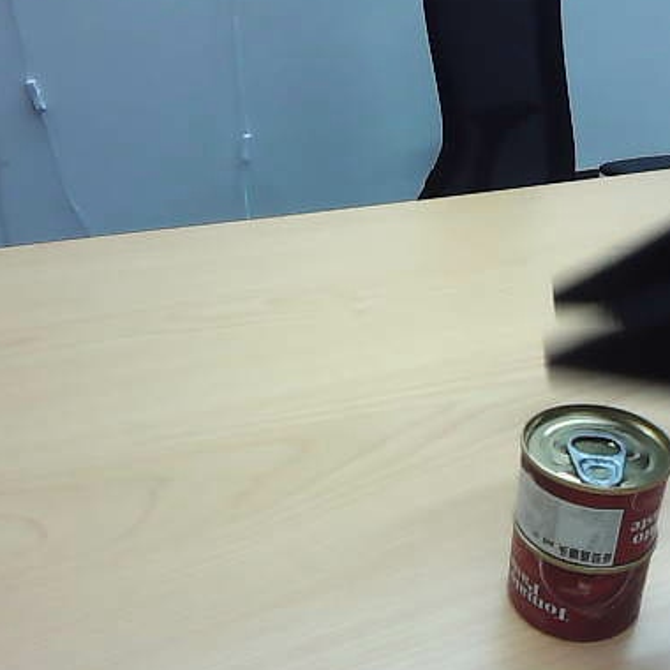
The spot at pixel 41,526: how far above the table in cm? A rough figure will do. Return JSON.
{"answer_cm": 0}
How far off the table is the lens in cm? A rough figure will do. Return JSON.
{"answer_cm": 23}
